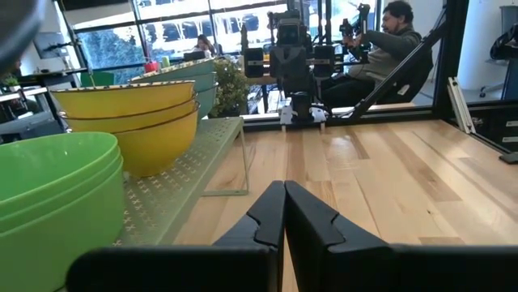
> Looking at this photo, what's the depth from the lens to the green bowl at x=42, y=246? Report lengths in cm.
about 11.5 cm
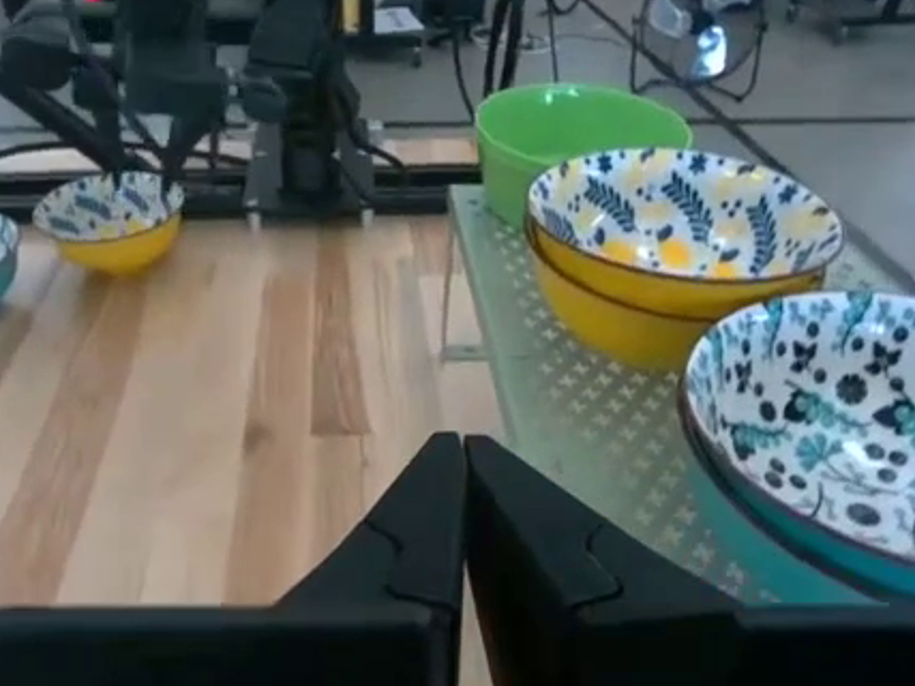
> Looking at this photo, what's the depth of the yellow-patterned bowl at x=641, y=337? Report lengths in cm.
about 26.8 cm
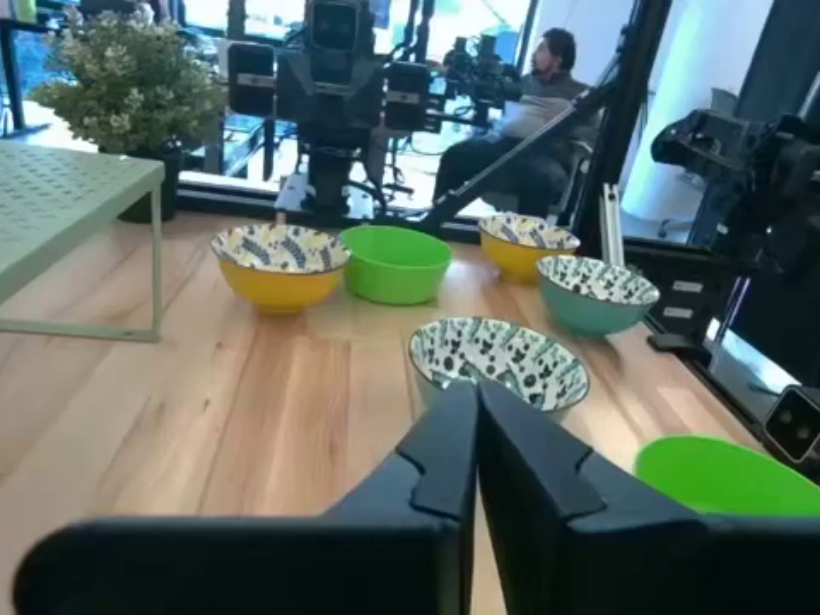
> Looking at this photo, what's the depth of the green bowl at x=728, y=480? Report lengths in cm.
about 33.4 cm
